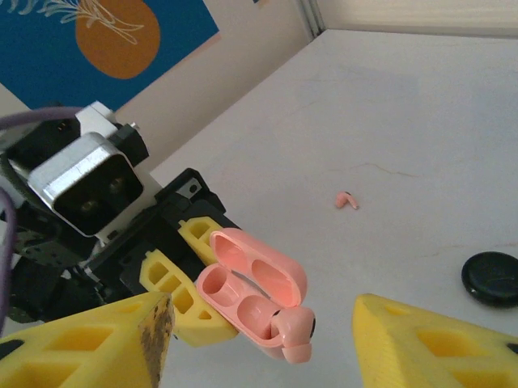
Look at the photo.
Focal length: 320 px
Prompt: Give me the range from the camera to the loose earbud located at (343,200). I need it in cm.
Response: about 40.2 cm

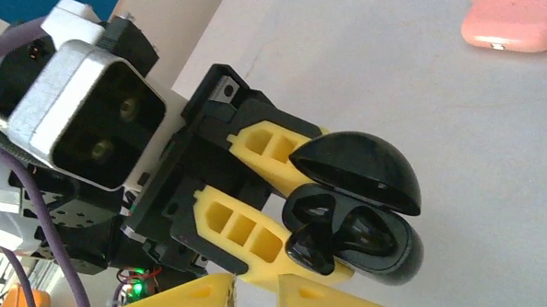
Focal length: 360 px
Prompt: Give me the range from the camera to the pink box located at (507,10). I need it in cm.
Response: about 21.6 cm

